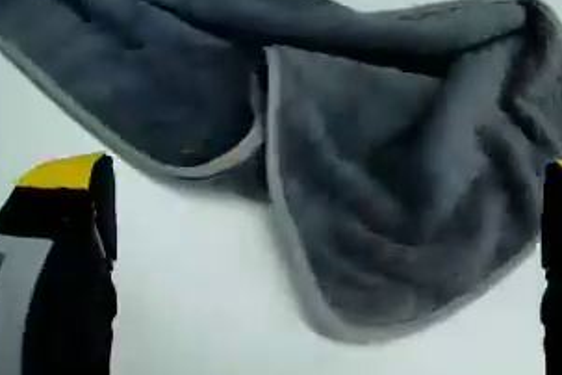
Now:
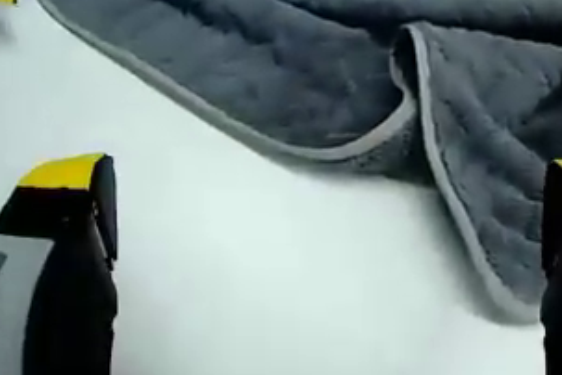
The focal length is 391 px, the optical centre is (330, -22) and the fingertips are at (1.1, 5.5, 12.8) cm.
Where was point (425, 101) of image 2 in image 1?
[271, 131]
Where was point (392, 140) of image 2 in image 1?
[242, 164]
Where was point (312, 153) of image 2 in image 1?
[170, 169]
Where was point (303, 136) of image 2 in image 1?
[163, 150]
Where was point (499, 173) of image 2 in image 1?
[341, 206]
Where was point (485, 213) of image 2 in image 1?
[320, 244]
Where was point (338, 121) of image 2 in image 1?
[196, 138]
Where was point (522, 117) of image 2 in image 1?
[372, 150]
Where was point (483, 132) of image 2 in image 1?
[328, 164]
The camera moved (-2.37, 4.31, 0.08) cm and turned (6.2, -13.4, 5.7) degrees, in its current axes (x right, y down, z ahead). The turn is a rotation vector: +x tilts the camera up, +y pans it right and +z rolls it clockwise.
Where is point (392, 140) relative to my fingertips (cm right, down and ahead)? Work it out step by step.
In image 1: (242, 164)
Lens distortion: too large to triangulate
Estimated depth ≈ 17.9 cm
Right of the camera ≈ 3.0 cm
Down from the camera ≈ 7.9 cm
From the fingertips = (right, down, depth) - fingertips = (3.0, 7.9, 17.9) - (1.1, 5.5, 12.8) = (1.9, 2.4, 5.1) cm
Between the fingers? no
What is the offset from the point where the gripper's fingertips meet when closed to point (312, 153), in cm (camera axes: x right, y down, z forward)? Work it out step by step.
In image 1: (170, 169)
Lens distortion: too large to triangulate
Estimated depth ≈ 18.3 cm
Right of the camera ≈ -0.9 cm
Down from the camera ≈ 8.8 cm
From the fingertips = (right, down, depth) - fingertips = (-0.9, 8.8, 18.3) - (1.1, 5.5, 12.8) = (-2.0, 3.3, 5.5) cm
Between the fingers? no
